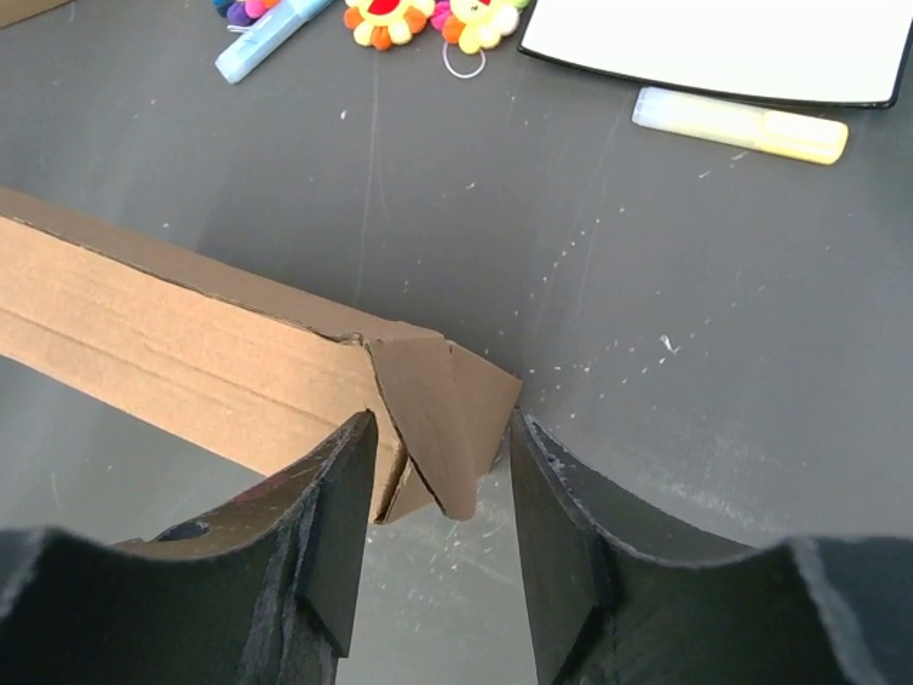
**Verify: TCP axis passes within 4.7 centimeters of the box seen at (246, 364).
(1) No
(2) Yes**
1

**Distance, please: fingertips to the blue marker seen at (236, 70).
(1) 38.4 centimeters
(2) 18.3 centimeters**
1

**Closer to the TCP: the orange-and-yellow flower toy seen at (381, 24) or the yellow marker seen at (785, 134)?
(1) the yellow marker
(2) the orange-and-yellow flower toy**
1

